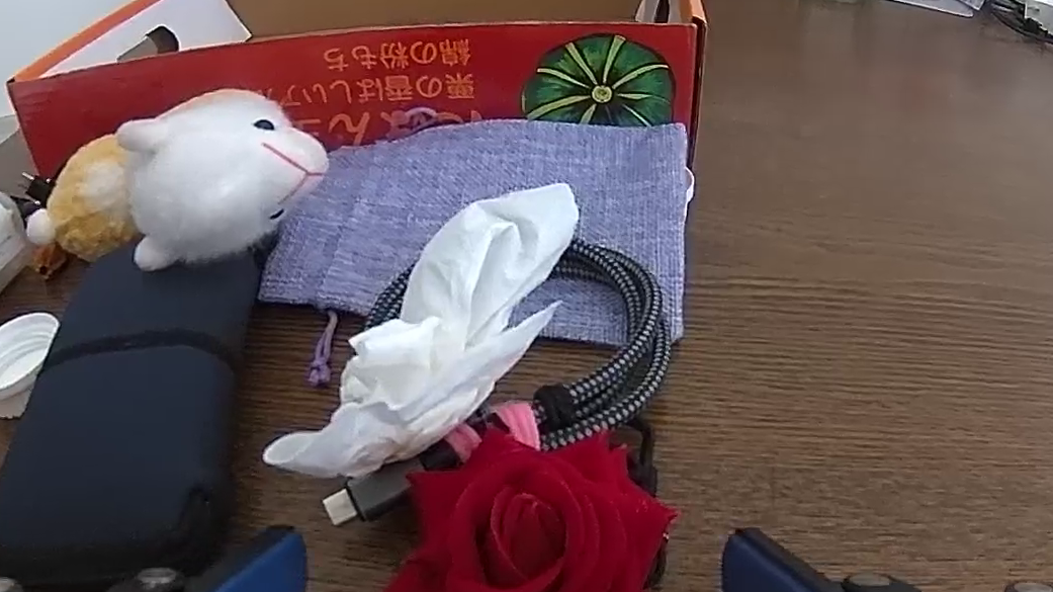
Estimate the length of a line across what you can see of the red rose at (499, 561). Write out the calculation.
True span ≈ 4.9 cm
Edge pixels: (411, 556), (650, 572)
Span in the image = sqrt((650 - 411)^2 + (572 - 556)^2) = 240 px
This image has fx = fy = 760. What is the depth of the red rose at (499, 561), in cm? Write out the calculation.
Depth = focal length * true span / span in the image = 760 * 4.9 / 240 = 15.5 cm
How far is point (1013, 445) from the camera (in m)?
0.191
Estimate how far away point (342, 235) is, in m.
0.262
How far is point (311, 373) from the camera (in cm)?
22.7
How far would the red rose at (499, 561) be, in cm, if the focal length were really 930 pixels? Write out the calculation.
Depth = focal length * true span / span in the image = 930 * 4.9 / 240 = 19.0 cm
